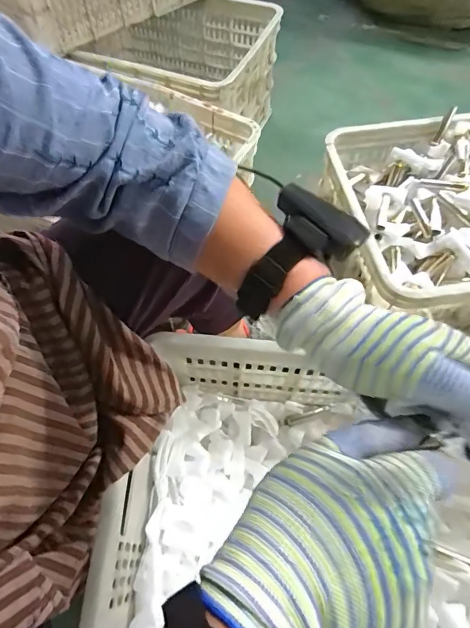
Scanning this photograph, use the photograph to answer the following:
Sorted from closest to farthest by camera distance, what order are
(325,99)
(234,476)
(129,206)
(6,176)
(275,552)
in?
(275,552), (6,176), (129,206), (234,476), (325,99)

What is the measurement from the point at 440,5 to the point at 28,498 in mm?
1621

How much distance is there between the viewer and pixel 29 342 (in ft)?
1.255

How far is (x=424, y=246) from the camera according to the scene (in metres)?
0.686

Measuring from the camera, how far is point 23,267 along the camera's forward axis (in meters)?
0.408

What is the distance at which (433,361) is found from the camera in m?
0.267

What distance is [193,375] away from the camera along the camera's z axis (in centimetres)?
64.9

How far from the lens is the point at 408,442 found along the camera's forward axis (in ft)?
0.883

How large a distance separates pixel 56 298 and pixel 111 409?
15.1cm

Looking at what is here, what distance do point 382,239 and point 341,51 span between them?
0.893 metres

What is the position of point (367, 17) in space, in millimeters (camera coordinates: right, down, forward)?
(451, -1015, 1377)

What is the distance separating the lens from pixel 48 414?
39.2cm

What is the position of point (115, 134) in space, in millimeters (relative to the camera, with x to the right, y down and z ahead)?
(-88, -132, 289)

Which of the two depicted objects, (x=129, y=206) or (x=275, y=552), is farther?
(x=129, y=206)

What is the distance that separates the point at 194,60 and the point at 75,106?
1.047m

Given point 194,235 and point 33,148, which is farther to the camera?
point 194,235

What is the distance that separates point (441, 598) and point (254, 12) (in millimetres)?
1131

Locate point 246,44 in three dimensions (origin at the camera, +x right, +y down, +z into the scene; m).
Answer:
(0.030, -0.701, 1.028)

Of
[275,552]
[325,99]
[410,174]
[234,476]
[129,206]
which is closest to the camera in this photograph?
[275,552]

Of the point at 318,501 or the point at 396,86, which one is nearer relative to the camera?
the point at 318,501

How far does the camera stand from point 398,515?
237 millimetres

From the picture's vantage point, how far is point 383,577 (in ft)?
0.771

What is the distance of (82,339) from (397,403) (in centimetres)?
29.2
